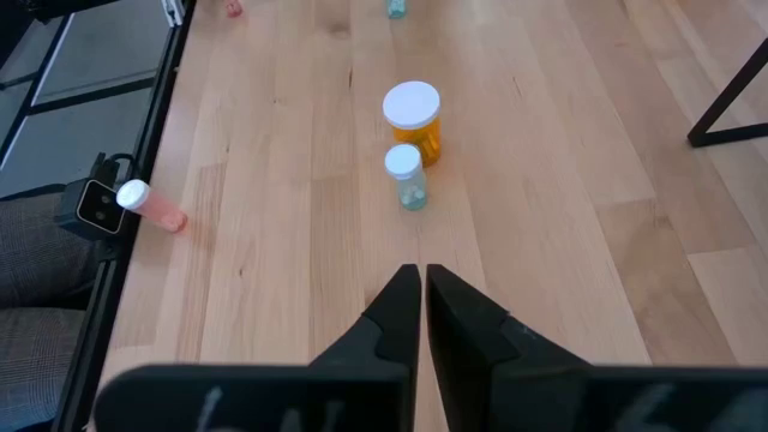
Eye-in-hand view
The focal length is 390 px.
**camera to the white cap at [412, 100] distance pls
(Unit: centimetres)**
Around 31cm.

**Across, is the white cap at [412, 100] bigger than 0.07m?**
No.

